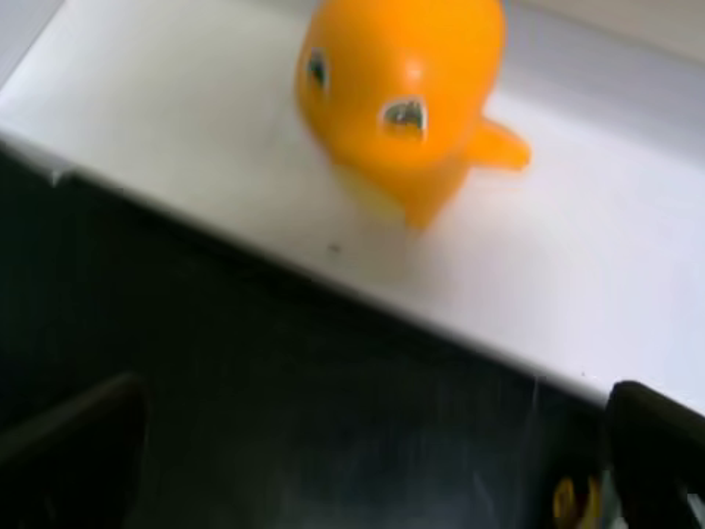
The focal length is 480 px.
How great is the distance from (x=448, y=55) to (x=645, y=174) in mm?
167

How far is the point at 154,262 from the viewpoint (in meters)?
0.34

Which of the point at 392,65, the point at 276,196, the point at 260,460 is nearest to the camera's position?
the point at 392,65

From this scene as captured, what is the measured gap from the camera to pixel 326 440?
305 millimetres

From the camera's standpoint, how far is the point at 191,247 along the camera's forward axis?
341 millimetres

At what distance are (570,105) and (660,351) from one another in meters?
0.14

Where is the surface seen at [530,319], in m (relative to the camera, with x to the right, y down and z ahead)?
(0.086, 0.027, 0.230)

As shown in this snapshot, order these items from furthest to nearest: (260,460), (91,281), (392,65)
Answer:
(91,281) → (260,460) → (392,65)

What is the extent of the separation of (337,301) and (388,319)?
37 millimetres

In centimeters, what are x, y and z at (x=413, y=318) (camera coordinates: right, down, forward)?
(3.0, 2.7, 23.7)

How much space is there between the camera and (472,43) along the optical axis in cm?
14.2

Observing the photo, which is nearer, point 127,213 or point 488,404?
point 488,404

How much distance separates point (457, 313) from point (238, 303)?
163 millimetres

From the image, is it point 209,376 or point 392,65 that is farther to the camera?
point 209,376

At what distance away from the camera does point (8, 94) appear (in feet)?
0.87

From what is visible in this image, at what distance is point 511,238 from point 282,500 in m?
0.21

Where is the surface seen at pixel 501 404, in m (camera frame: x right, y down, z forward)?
(0.097, 0.092, 0.311)

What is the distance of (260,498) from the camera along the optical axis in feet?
0.97

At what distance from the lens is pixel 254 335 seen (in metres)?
0.32

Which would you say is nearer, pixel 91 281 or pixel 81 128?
pixel 81 128

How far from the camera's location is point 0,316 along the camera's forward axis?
32.6cm

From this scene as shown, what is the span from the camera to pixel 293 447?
304 millimetres

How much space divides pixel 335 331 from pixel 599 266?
6.56 inches
